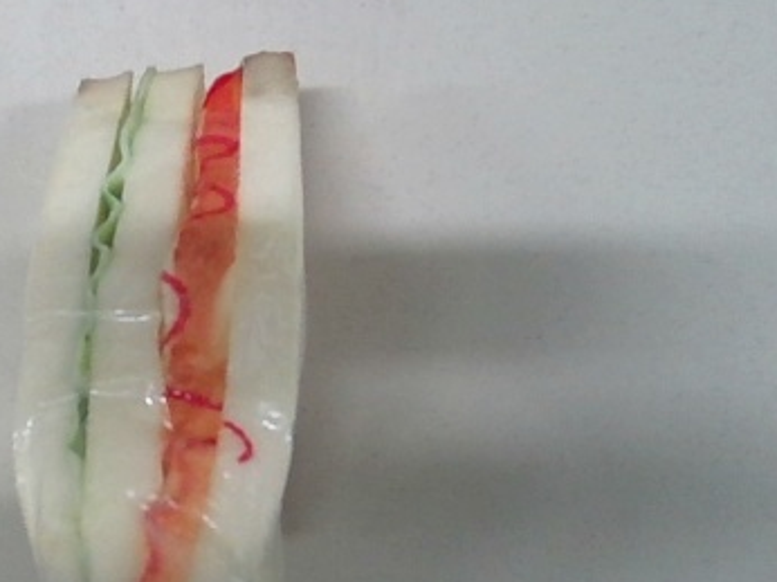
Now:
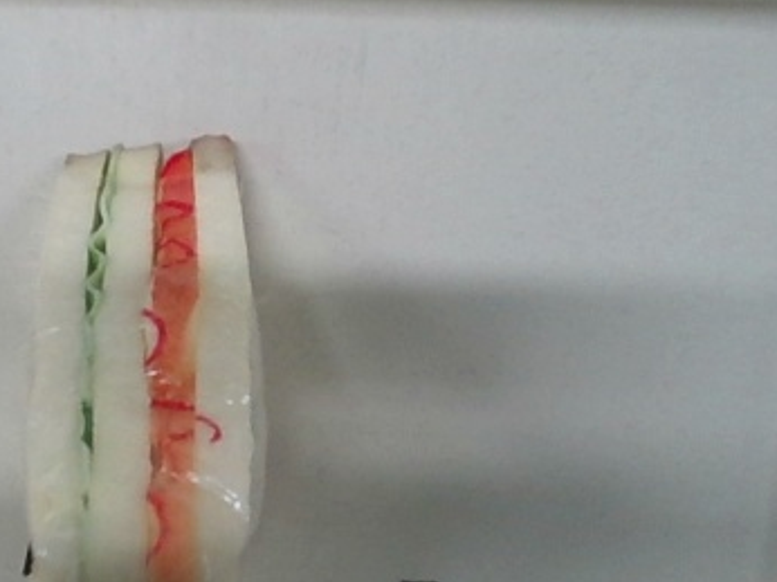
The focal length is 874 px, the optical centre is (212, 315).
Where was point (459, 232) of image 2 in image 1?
[517, 181]
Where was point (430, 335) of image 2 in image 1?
[488, 298]
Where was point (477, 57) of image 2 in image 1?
out of view
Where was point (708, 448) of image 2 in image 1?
out of view
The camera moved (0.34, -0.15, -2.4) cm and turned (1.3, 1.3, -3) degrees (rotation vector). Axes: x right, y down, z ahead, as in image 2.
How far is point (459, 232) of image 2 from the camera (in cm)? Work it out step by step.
In image 1: (517, 181)
Lens distortion: small
Without the rotation = (517, 181) rotated by (-1.3, -1.3, 3) degrees = (500, 218)
Parallax in x = 500 - 459 = 41 px
Pixels from centre = 500 - 212 = 288 px
Depth = (focal length * move right - pixels from centre * move ahead) / parallax = (874 * 0.34 - 288 * (-2.4)) / 41 = (297.16 - (-691.2)) / 41 = 988.36 / 41 = 24.1 cm
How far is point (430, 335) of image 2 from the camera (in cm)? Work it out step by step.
In image 1: (488, 298)
Lens distortion: small
Without the rotation = (488, 298) rotated by (-1.3, -1.3, 3) degrees = (466, 332)
Parallax in x = 466 - 430 = 36 px
Pixels from centre = 466 - 212 = 254 px
Depth = (focal length * move right - pixels from centre * move ahead) / parallax = (874 * 0.34 - 254 * (-2.4)) / 36 = (297.16 - (-609.6)) / 36 = 906.76 / 36 = 25.2 cm
